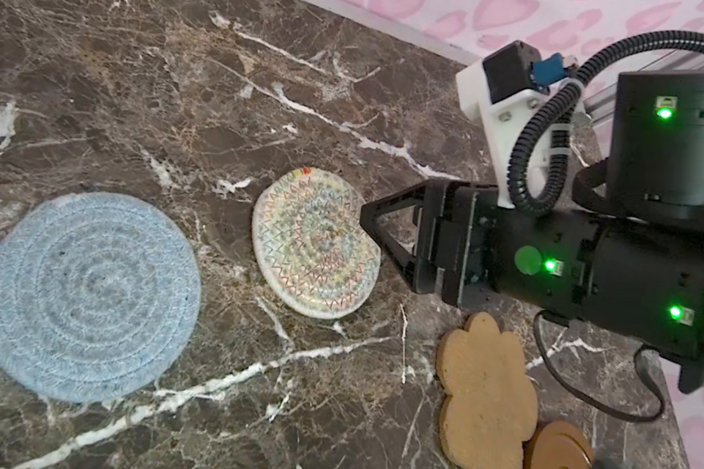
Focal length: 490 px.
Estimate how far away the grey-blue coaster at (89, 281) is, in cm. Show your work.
True span ≈ 10.3 cm
Edge pixels: (16, 226), (164, 370)
Span in pixels = √((164 − 16)² + (370 − 226)²) = 206 px
Distance from the camera = focal length × true span / span in pixels = 490 × 10.3 / 206 = 24.5 cm
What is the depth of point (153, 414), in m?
0.265
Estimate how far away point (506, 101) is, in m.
0.277
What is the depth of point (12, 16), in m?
0.288
